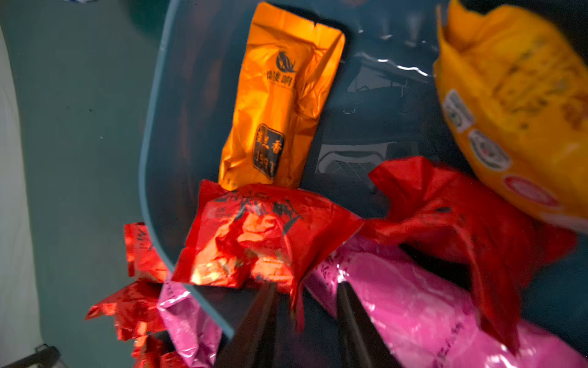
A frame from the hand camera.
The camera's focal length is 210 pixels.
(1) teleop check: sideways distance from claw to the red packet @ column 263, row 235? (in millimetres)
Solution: Left: 15 millimeters
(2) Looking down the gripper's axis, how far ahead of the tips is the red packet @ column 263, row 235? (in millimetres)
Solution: 10 millimeters
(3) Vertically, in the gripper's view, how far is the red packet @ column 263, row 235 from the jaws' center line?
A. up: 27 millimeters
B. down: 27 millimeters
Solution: A.
